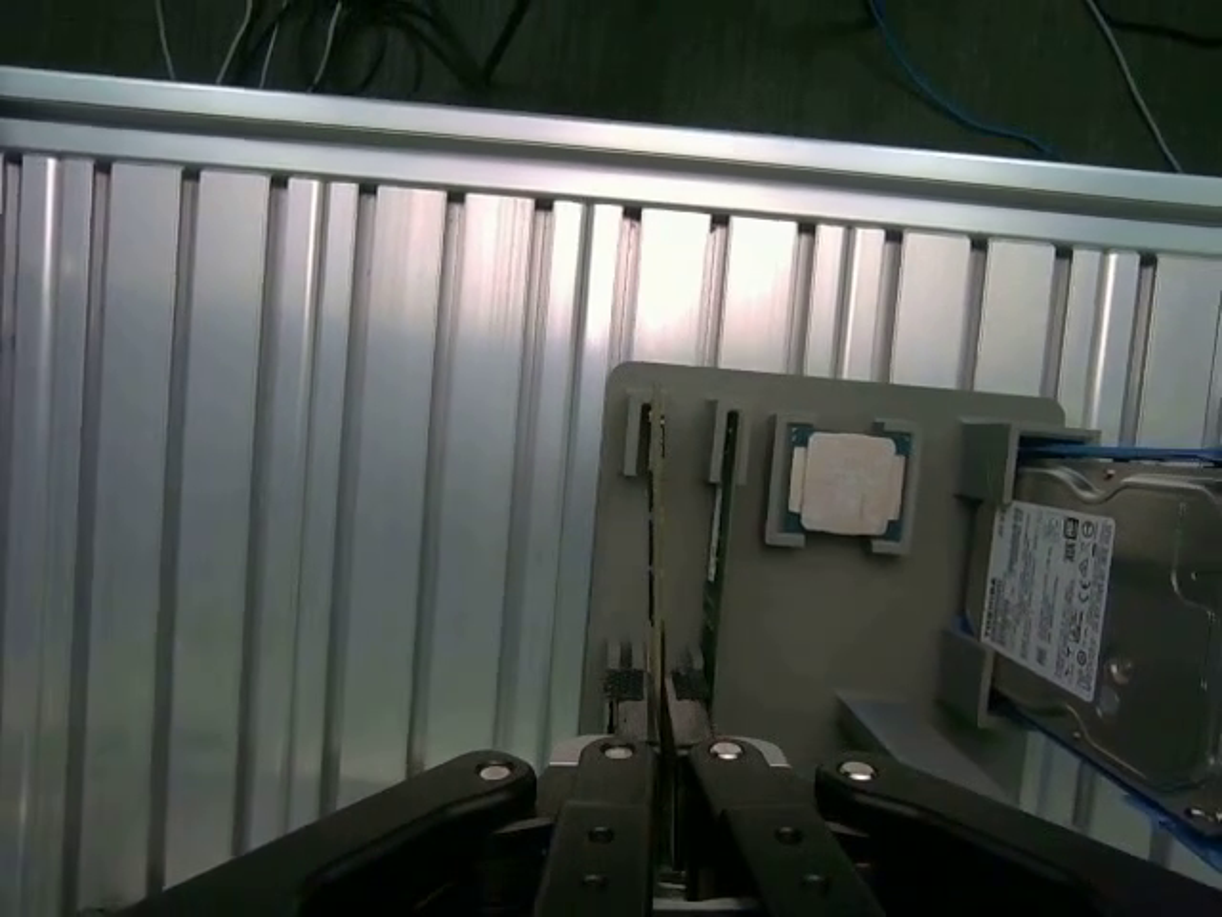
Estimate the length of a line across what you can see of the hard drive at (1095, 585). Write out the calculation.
Physical size ≈ 10.0 cm
Opposite edges: (1095, 461), (1095, 761)
Size in the image = 761 - 461 = 300 px
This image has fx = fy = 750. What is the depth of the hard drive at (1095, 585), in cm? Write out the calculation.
Distance from the camera = focal length * physical size / size in the image = 750 * 10.0 / 300 = 25.0 cm
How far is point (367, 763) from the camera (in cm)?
34.5
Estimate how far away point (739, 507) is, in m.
0.33
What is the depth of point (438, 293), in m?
0.34
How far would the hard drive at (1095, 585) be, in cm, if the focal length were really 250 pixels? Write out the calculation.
Distance from the camera = focal length * physical size / size in the image = 250 * 10.0 / 300 = 8.3 cm
